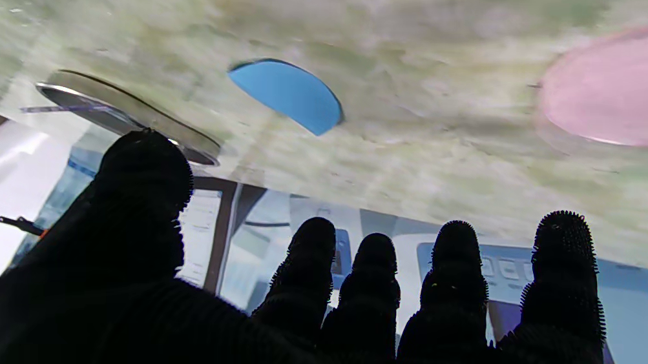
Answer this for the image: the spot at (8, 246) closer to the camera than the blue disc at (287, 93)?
no

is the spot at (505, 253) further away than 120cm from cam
no

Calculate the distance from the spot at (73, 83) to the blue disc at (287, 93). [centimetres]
24.1cm or so.

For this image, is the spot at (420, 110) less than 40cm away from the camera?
yes

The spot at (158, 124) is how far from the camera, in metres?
I'd estimate 0.378m.

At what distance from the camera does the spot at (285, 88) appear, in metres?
Its depth is about 0.222m.

